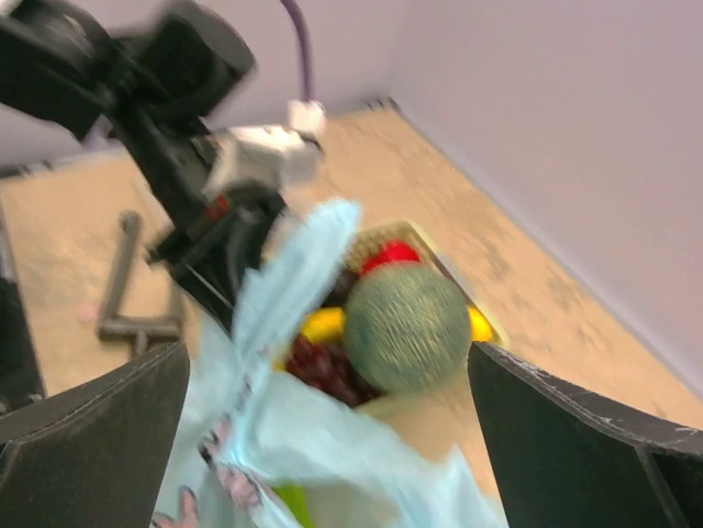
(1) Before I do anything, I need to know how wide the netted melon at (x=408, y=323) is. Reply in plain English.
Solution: 0.107 m
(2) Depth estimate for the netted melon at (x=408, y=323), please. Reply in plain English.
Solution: The netted melon at (x=408, y=323) sits about 0.383 m away.
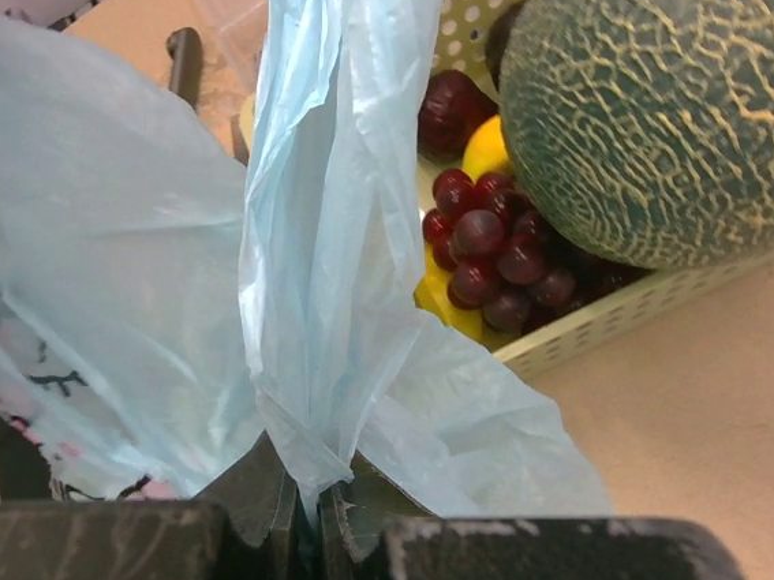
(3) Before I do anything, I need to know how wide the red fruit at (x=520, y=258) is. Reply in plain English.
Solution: 0.019 m
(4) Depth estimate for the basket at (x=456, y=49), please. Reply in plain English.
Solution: The basket at (x=456, y=49) sits about 0.360 m away.
